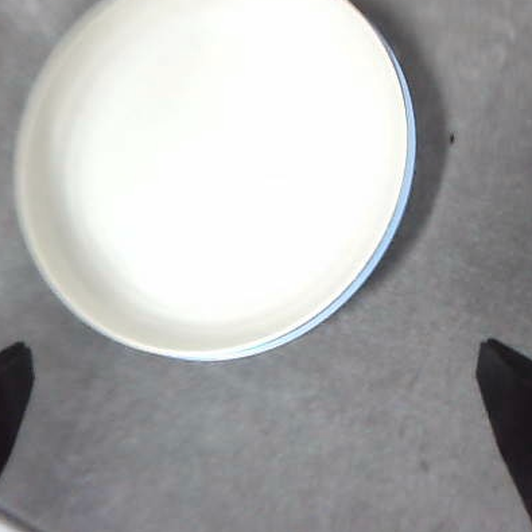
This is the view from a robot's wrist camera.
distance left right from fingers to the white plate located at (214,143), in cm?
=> It's 2.2 cm left.
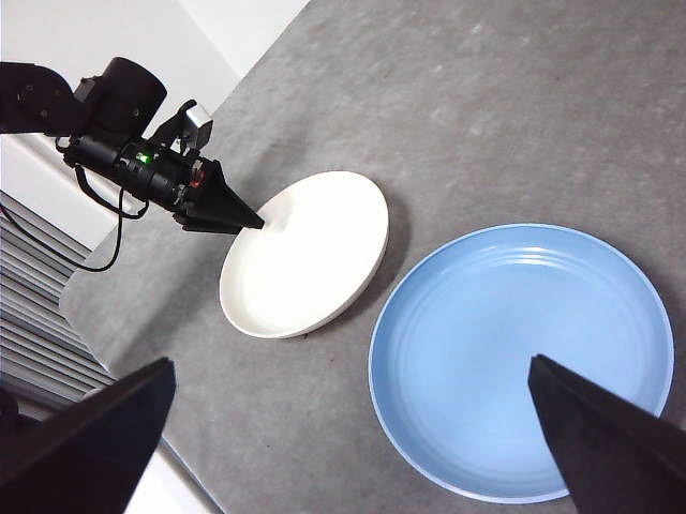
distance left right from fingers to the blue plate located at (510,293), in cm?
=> It's 11.9 cm right.
